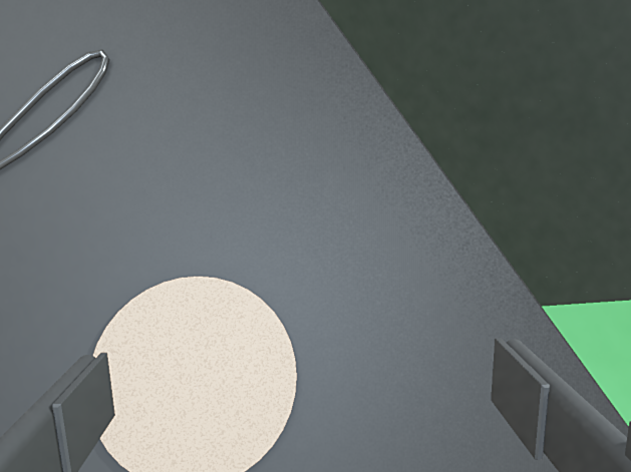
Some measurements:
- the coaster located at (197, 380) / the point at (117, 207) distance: 9.3 cm
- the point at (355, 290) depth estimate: 22.9 cm
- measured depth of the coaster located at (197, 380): 21.0 cm
